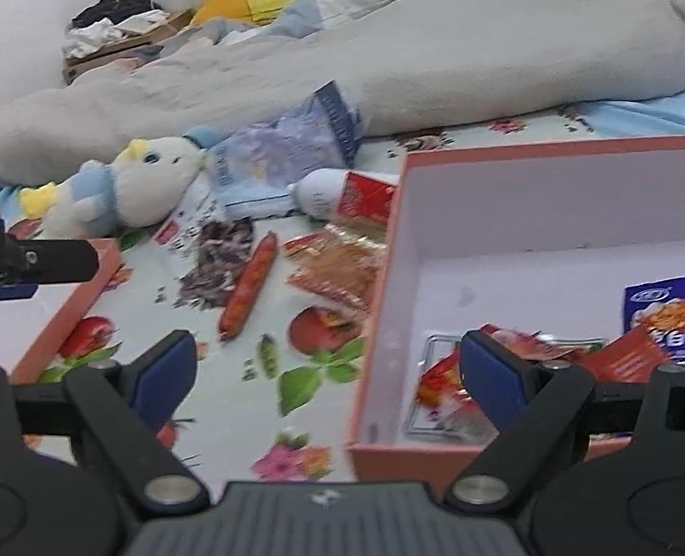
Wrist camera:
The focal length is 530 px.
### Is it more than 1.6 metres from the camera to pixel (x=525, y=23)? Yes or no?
No.

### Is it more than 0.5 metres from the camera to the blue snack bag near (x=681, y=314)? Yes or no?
No.

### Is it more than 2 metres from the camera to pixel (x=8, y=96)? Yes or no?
No.

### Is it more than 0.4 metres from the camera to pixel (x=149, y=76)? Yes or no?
Yes.

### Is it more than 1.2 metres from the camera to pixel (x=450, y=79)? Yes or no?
No.

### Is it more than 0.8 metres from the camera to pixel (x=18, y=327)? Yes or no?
No.

